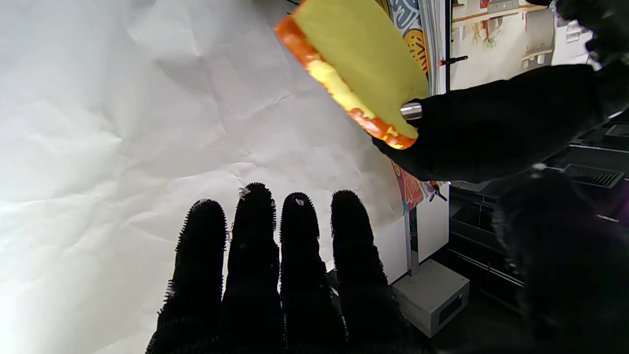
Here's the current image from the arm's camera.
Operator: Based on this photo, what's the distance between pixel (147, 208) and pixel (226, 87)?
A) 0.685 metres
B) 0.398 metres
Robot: B)
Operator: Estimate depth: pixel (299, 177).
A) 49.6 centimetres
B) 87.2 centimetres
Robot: B)
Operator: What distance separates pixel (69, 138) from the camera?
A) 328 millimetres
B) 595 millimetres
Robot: B)
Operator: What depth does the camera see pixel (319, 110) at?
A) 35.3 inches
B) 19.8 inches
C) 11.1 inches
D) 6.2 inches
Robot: A)
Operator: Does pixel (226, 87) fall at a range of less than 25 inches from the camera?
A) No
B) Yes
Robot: A)
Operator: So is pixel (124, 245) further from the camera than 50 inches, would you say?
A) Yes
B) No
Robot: B)
